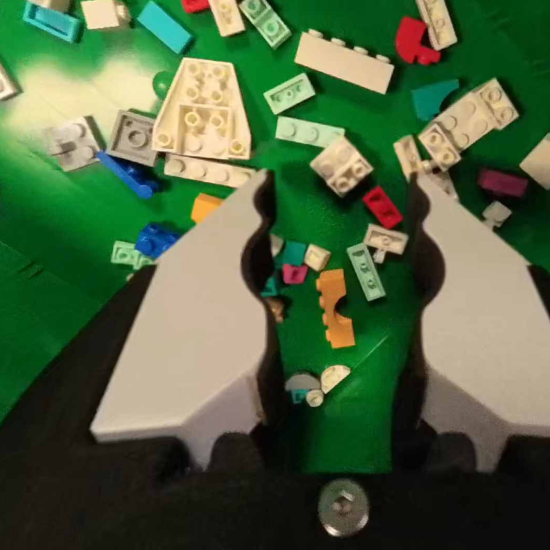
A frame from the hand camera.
<question>State how much farther from the camera the spot at pixel x=304, y=320 is than the spot at pixel x=536, y=328.
A. 0.207 m B. 0.061 m C. 0.112 m</question>
<answer>C</answer>
<question>What distance is the spot at pixel x=85, y=270 from the camera at?
A. 0.301 m B. 0.187 m</question>
<answer>B</answer>
<question>The spot at pixel x=8, y=133 closer than 0.1 m to the lens?
A. No B. Yes</question>
<answer>A</answer>
<question>Would the spot at pixel x=421, y=143 be farther from the viewpoint than the spot at pixel x=92, y=314?
A. No B. Yes</question>
<answer>A</answer>
<question>In this picture, how far from the camera is the spot at pixel x=91, y=22?
A. 0.136 m B. 0.544 m C. 0.272 m</question>
<answer>A</answer>
